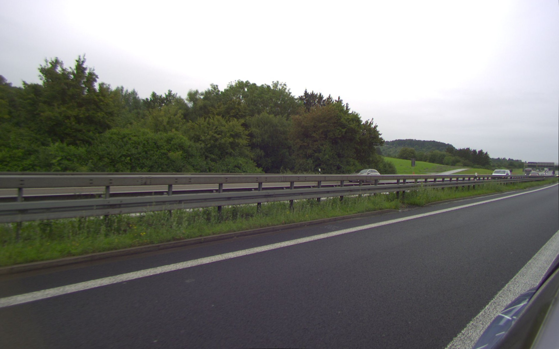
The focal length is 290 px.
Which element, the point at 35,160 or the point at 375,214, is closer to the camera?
the point at 375,214

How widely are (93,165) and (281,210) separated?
662 inches

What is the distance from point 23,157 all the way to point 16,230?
54.8 ft

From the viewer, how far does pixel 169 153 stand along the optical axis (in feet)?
74.0

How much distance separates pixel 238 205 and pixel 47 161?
1660cm

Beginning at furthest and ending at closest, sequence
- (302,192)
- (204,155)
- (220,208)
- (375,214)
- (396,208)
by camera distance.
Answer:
1. (204,155)
2. (396,208)
3. (375,214)
4. (302,192)
5. (220,208)

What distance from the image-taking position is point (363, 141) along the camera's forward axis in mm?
42380

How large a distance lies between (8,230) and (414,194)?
1476 centimetres

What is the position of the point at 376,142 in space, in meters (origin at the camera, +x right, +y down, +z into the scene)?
(15.42, -4.30, 44.22)

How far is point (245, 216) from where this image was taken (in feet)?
24.9

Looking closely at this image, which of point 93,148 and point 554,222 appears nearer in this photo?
point 554,222

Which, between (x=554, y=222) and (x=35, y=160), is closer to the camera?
(x=554, y=222)

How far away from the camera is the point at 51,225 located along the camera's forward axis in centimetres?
535

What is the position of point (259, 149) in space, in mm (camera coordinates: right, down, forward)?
(-2427, -3092, 43494)

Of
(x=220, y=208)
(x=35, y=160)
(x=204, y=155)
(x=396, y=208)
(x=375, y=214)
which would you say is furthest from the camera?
(x=204, y=155)

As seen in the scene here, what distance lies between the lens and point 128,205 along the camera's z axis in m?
5.86

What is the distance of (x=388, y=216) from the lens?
9506 mm

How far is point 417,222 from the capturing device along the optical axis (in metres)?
8.37

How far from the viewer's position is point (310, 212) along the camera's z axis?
357 inches

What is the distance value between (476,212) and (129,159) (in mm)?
21440

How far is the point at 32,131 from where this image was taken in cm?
1879

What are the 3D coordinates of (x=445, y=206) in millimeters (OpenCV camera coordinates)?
(7459, 1477, 12673)

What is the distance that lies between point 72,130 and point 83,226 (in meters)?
17.8
